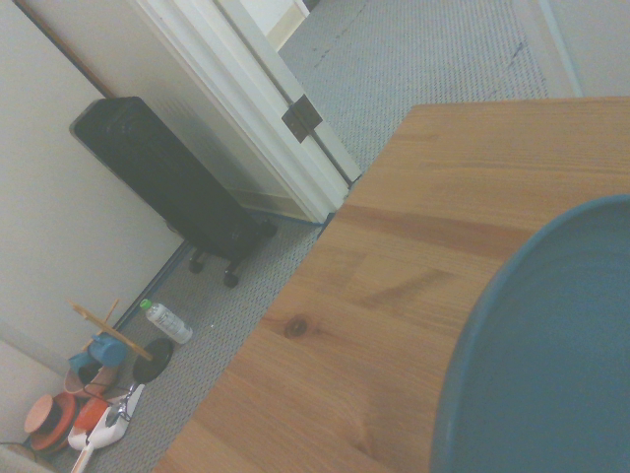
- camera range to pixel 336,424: 41 cm.
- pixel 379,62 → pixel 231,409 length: 222 cm.
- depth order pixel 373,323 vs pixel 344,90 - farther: Pixel 344,90.
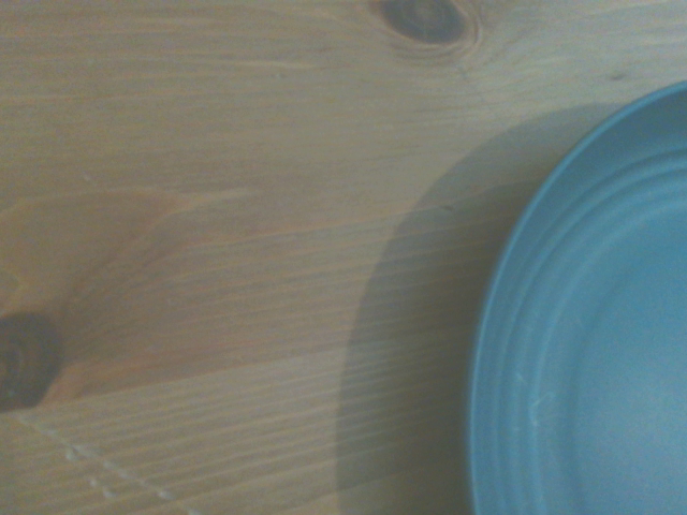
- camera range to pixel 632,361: 17 cm.
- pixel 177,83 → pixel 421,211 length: 7 cm.
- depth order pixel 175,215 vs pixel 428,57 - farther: Pixel 428,57.
